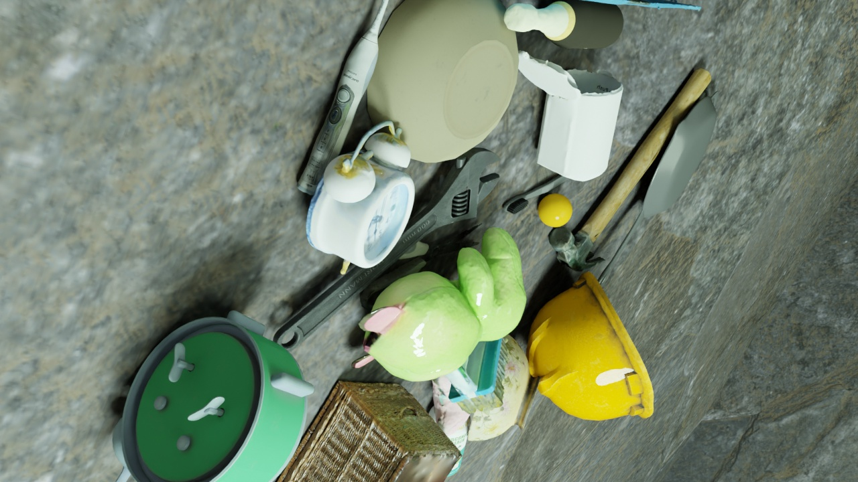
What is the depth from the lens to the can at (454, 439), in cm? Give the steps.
Opposite edges: (433, 406), (452, 476)
Real size across the view ≈ 9.4 cm
Size in the image = sqrt((452 - 433)^2 + (476 - 406)^2) = 73 px
Focal length ≈ 620 px
Depth = focal length * real size / size in the image = 620 * 9.4 / 73 = 79.8 cm
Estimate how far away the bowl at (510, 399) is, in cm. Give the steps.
Opposite edges: (515, 339), (470, 441)
Real size across the view ≈ 14.5 cm
Size in the image = sqrt((515 - 470)^2 + (441 - 339)^2) = 111 px
Depth = focal length * real size / size in the image = 620 * 14.5 / 111 = 81.0 cm
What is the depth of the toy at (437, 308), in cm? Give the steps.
Opposite edges: (353, 366), (522, 271)
Real size across the view ≈ 19.1 cm
Size in the image = sqrt((522 - 353)^2 + (366 - 271)^2) = 194 px
Depth = focal length * real size / size in the image = 620 * 19.1 / 194 = 61.0 cm
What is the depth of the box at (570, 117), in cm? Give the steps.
Opposite edges: (520, 52), (600, 175)
Real size across the view ≈ 14.6 cm
Size in the image = sqrt((600 - 520)^2 + (175 - 52)^2) = 147 px
Depth = focal length * real size / size in the image = 620 * 14.6 / 147 = 61.6 cm
